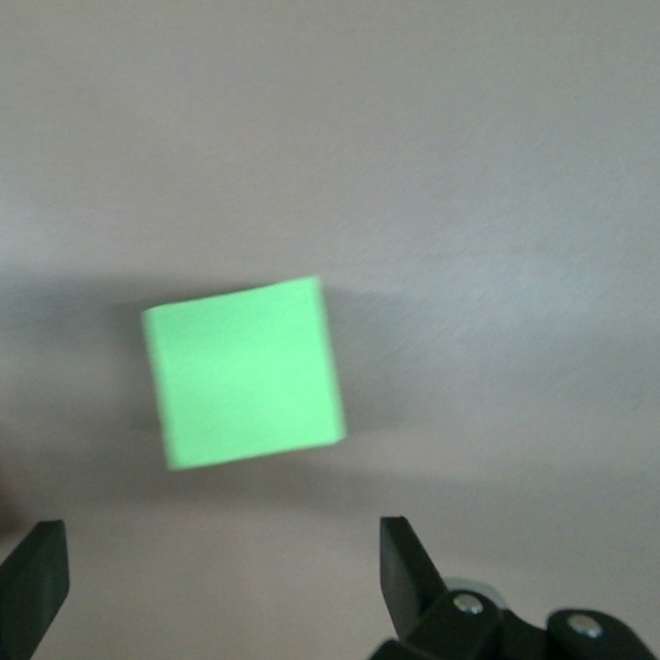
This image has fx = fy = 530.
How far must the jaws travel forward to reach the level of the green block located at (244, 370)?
28mm
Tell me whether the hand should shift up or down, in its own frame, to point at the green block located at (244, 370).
up
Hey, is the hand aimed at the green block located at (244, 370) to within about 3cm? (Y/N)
N
